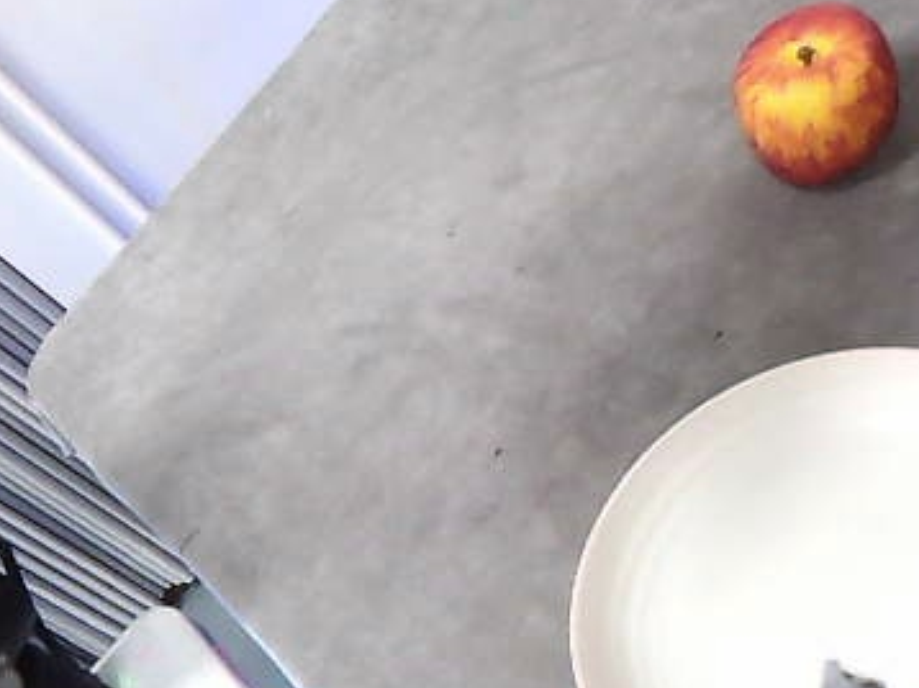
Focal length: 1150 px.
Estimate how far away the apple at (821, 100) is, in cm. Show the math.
Actual size: about 7.5 cm
Edges: (781, 19), (856, 168)
Apparent size = sqrt((856 - 781)^2 + (168 - 19)^2) = 167 px
Distance = focal length * actual size / apparent size = 1150 * 7.5 / 167 = 51.6 cm
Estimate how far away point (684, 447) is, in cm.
49.6
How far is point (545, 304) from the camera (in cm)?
61.5
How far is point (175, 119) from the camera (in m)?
1.512
